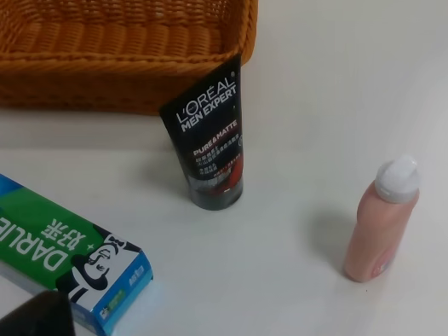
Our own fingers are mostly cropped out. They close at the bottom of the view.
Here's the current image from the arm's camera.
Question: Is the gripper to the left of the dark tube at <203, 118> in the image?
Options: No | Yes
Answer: No

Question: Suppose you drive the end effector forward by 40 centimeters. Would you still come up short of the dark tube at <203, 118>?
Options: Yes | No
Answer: No

